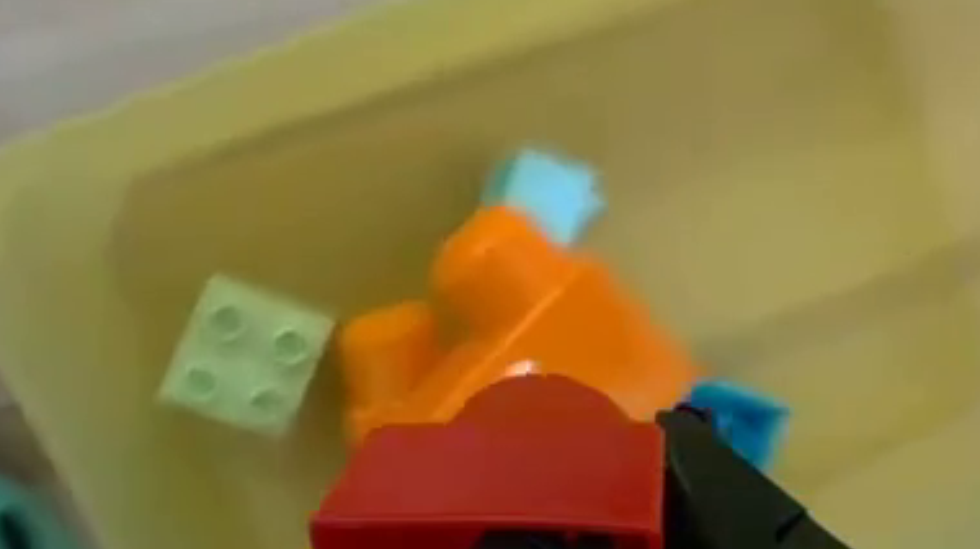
Suppose the image were accidentally flipped left-to-right. On which side of centre would the green block located at (254, 336) then be, left or right?
A) left
B) right
B
The green block located at (254, 336) sits toward which compass direction, east or west, if this photo was taken with the camera level and looking south?
A) east
B) west
A
